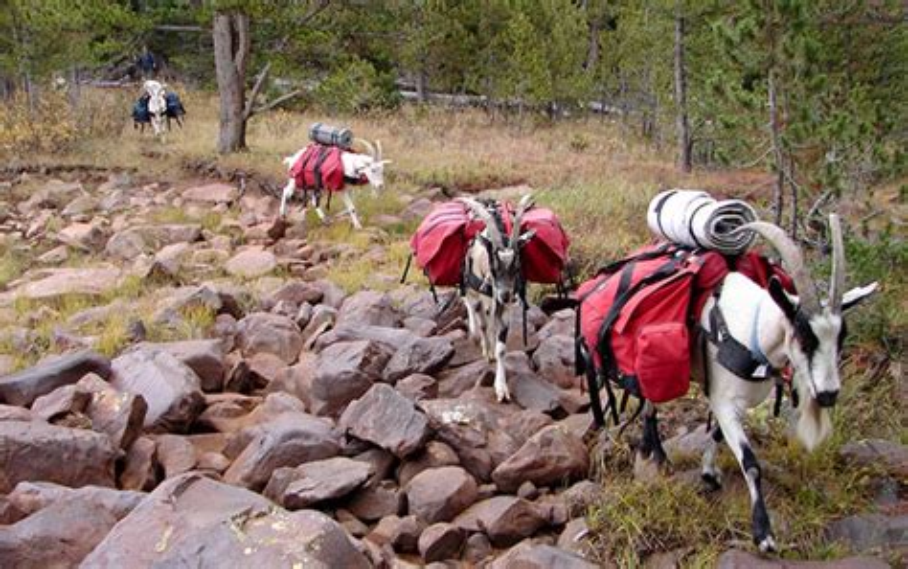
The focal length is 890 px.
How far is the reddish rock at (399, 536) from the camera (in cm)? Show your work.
Edge pixels: (369, 533), (421, 533)
Actual size ≈ 31.3 cm
Size in pixels = 421 - 369 = 52 px
Distance = focal length · actual size / size in pixels = 890 · 31.3 / 52 = 535.7 cm
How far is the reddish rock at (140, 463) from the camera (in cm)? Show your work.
Edge pixels: (143, 435), (137, 491)
Actual size ≈ 38.3 cm
Size in pixels = √((143 - 137)² + (491 - 435)²) = 56 px
Distance = focal length · actual size / size in pixels = 890 · 38.3 / 56 = 608.7 cm
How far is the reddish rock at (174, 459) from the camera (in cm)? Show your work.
Edge pixels: (168, 434), (168, 479)
Actual size ≈ 31.7 cm
Size in pixels = 479 - 434 = 45 px
Distance = focal length · actual size / size in pixels = 890 · 31.7 / 45 = 627.0 cm
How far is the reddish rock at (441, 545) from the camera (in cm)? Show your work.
Edge pixels: (417, 542), (463, 542)
Actual size ≈ 27.3 cm
Size in pixels = 463 - 417 = 46 px
Distance = focal length · actual size / size in pixels = 890 · 27.3 / 46 = 528.2 cm
